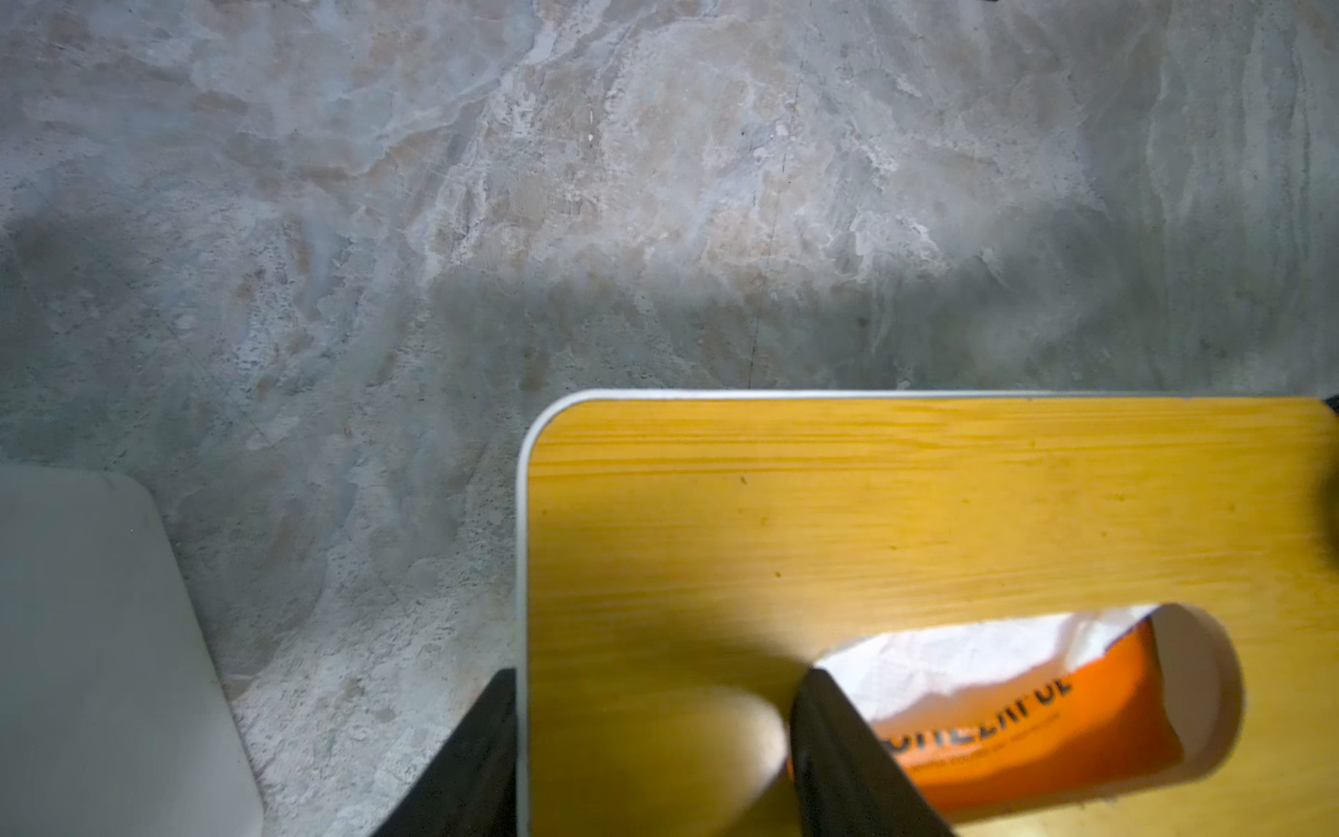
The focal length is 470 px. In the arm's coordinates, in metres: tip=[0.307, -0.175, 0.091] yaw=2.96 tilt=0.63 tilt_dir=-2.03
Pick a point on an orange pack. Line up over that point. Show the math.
Orange pack: at (1081, 734)
Where the gripper would land: (661, 692)
Offset right in the image ≈ 0.093 m
Offset up in the image ≈ -0.011 m
Image right, in the arm's axes = (cos(yaw), sin(yaw)) = (cos(2.96), sin(2.96)) = (-0.984, 0.181)
Image up, in the arm's axes = (-sin(yaw), cos(yaw)) = (-0.181, -0.984)
Move = offset right × image right + offset up × image up = 0.093 × (-0.984, 0.181) + (-0.011) × (-0.181, -0.984) = (-0.090, 0.028) m
Goal = tip + move = (0.307, -0.175) + (-0.090, 0.028) = (0.217, -0.147) m
Distance to move = √((-0.090)² + 0.028²) = 0.094 m
Already lined up (within 0.02 m)? 0.094 ≥ 0.02, so no
